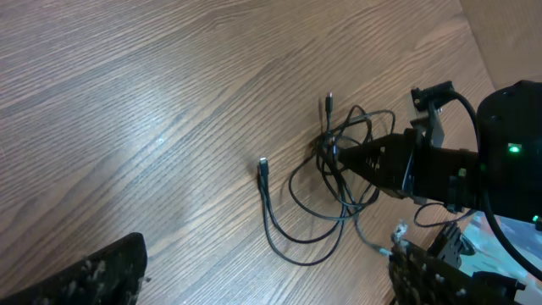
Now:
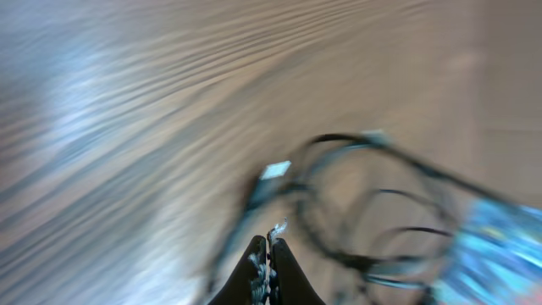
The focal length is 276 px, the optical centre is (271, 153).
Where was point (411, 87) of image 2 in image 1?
[376, 66]
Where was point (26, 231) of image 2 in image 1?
[167, 148]
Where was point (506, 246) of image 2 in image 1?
out of view
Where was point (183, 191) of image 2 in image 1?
[222, 135]
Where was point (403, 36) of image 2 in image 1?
[358, 34]
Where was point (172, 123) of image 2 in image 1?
[213, 105]
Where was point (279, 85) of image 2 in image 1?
[265, 81]
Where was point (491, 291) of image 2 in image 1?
out of view
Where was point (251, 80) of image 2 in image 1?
[248, 81]
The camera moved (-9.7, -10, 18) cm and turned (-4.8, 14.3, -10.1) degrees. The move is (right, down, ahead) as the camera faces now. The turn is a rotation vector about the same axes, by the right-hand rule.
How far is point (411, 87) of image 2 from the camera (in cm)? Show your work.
Match in image 1: (376, 66)
Lens distortion: small
Corrected for the turn = (376, 66) rotated by (4.8, -14.3, 10.1) degrees = (319, 60)
Shift in x = 319 − 411 = -92 px
Pixels from centre = 319 − 271 = 48 px
Depth = (focal length × move right − pixels from centre × move ahead) / shift = (276 × (-9.7) − 48 × 18) / (-92) = (-2677.2 − 864) / (-92) = -3541.2 / (-92) = 38.5 cm
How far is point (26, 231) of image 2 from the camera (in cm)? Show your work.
Match in image 1: (167, 148)
Lens distortion: small
Corrected for the turn = (167, 148) rotated by (4.8, -14.3, 10.1) degrees = (82, 95)
Shift in y = 95 − 231 = -136 px
Pixels from centre = 95 − 153 = -58 px
Depth = (focal length × move down − pixels from centre × move ahead) / shift = (276 × (-10) − (-58) × 18) / (-136) = (-2760 − (-1044)) / (-136) = -1716 / (-136) = 12.6 cm
